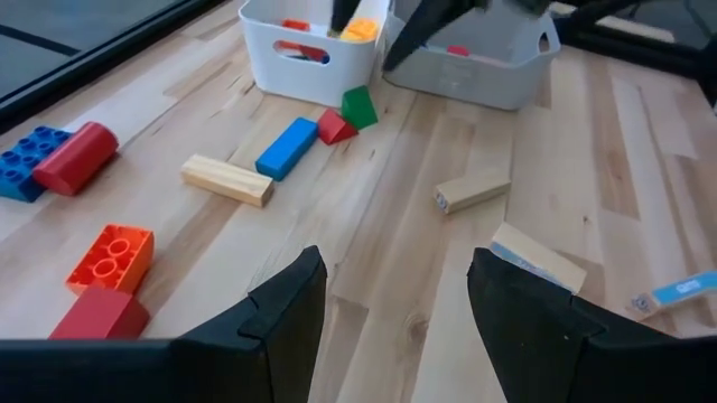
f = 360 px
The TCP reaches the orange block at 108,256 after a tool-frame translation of 7.3 inches left, 2.5 inches down and 4.8 inches forward.
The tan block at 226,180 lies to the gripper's left.
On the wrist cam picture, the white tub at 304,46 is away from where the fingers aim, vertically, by 3.2 inches up.
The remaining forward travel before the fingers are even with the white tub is 12.2 inches.
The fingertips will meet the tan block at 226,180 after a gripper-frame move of 4.9 inches left, 1.1 inches down and 7.7 inches forward.
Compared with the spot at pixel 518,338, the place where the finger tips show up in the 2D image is higher.
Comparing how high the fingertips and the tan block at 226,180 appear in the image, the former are lower.
